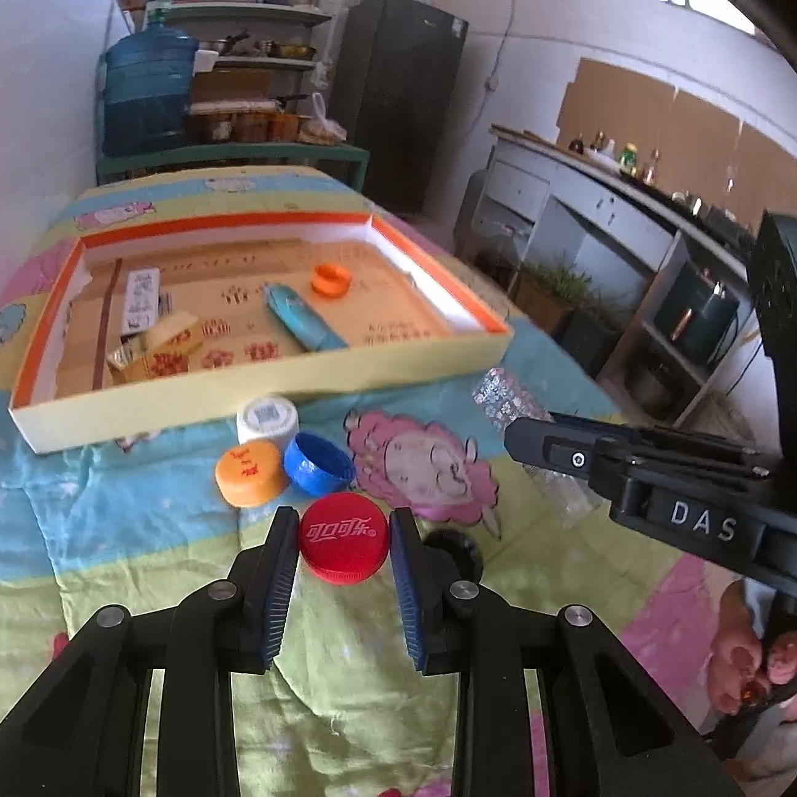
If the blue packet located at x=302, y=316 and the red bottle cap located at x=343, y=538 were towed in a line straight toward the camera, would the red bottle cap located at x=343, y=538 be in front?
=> yes
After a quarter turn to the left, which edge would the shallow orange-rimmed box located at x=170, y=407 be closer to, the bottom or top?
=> bottom
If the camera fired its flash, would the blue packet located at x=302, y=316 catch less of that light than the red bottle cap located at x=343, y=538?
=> yes
